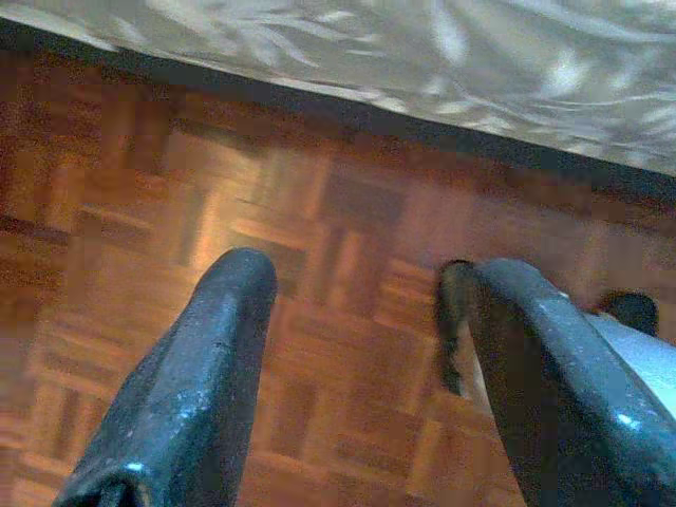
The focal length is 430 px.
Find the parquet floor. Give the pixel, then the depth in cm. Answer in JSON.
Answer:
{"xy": [317, 275], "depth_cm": 66.7}

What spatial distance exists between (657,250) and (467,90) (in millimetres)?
473

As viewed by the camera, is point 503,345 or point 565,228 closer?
point 503,345

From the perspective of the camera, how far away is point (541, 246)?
0.643m

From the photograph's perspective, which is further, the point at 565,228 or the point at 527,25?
the point at 565,228

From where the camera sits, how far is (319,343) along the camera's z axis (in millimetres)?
673

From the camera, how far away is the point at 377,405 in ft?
2.214

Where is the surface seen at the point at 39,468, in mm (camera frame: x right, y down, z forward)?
(-493, 359, 704)

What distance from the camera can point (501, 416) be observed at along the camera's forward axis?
0.280ft

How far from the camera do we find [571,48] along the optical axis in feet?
0.969

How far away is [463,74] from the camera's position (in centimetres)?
35.0

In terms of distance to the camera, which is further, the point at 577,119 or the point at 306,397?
the point at 306,397

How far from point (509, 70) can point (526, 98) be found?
0.150ft

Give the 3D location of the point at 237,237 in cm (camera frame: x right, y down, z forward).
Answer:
(-15.7, -2.4, 66.9)

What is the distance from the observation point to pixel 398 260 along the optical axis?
659mm

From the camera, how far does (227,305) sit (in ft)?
0.236

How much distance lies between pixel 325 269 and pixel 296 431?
267 mm

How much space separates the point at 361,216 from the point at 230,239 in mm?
208
